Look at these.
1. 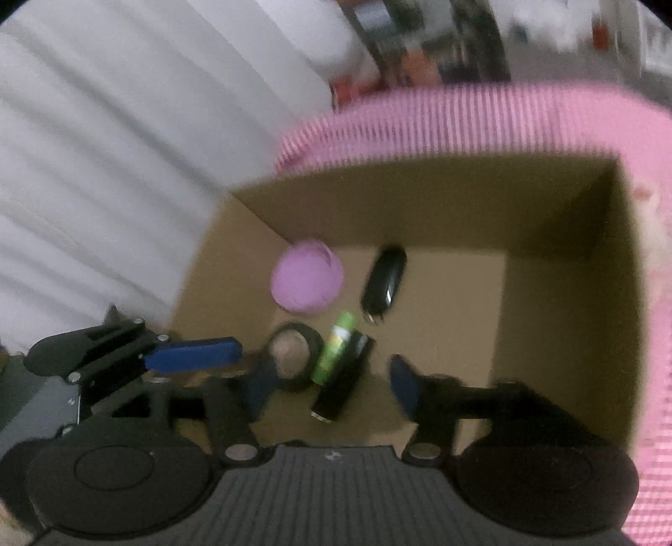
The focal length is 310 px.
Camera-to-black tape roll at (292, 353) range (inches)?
10.7 inches

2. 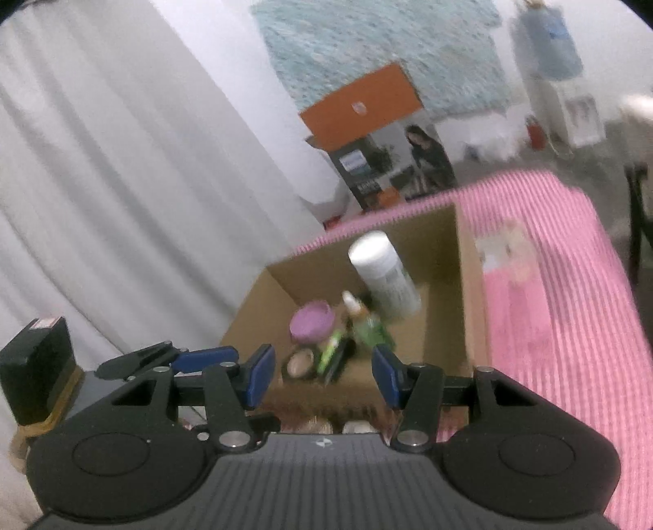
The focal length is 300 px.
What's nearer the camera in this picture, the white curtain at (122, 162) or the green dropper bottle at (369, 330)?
the green dropper bottle

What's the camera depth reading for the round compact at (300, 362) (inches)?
16.1 inches

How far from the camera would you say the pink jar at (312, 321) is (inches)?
18.1 inches

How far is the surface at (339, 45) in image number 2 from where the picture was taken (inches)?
51.0 inches

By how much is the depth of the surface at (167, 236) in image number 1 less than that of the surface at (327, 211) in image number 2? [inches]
24.1 inches

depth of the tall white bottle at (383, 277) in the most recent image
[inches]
12.9 inches

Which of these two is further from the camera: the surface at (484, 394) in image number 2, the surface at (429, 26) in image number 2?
the surface at (429, 26) in image number 2

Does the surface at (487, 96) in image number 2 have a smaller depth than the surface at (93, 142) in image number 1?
no

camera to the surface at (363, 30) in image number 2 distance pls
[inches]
47.2 inches

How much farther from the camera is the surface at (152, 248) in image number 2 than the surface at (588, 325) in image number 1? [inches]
37.5 inches

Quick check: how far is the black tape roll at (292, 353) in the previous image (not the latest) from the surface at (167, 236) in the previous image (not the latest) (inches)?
38.5 inches

